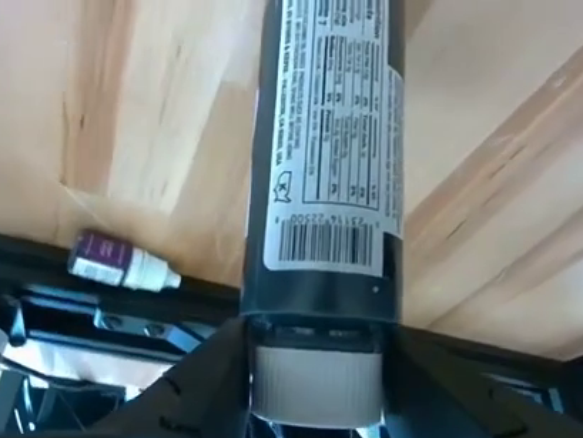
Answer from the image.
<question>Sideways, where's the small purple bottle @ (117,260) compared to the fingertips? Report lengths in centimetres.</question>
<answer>Left by 7.7 centimetres</answer>
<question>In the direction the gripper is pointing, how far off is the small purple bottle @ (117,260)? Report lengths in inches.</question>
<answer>Around 3.3 inches</answer>
